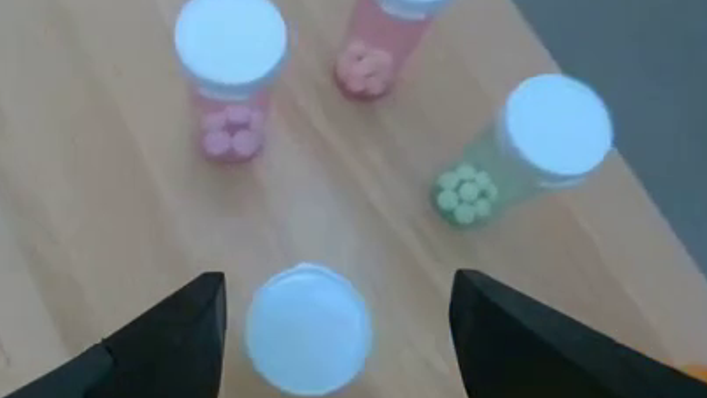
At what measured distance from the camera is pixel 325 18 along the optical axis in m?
0.21

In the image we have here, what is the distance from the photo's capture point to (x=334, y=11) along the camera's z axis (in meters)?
0.21

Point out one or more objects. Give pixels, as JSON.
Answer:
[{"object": "white-capped bottle", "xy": [307, 332]}]

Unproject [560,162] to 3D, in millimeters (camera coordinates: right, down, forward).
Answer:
(47, -9, 138)

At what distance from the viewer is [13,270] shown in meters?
0.29

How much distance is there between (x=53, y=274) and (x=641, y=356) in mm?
156

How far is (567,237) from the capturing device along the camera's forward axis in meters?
0.20

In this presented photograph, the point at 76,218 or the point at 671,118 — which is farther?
the point at 671,118

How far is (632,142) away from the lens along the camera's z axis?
1381 mm

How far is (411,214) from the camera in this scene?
0.19 metres

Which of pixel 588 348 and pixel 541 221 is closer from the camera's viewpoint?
pixel 588 348

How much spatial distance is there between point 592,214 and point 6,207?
0.19m

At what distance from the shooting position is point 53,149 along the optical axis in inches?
6.90

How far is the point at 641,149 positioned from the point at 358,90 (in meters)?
1.35

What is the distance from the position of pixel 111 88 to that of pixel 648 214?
19.0 centimetres

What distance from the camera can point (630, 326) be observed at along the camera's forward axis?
7.73 inches

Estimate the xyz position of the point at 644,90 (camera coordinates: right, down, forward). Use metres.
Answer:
(0.684, -0.259, 1.429)

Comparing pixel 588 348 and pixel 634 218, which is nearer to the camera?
pixel 588 348
